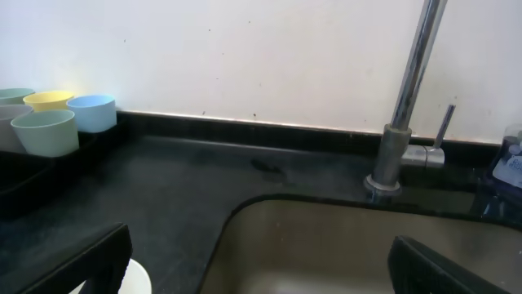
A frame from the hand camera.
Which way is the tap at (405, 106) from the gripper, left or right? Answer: right
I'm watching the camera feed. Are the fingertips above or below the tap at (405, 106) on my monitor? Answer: below
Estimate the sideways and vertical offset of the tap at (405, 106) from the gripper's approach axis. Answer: right 19.0 centimetres / down 4.1 centimetres
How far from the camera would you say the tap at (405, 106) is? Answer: ~35.6 centimetres
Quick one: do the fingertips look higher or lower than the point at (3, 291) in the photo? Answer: higher
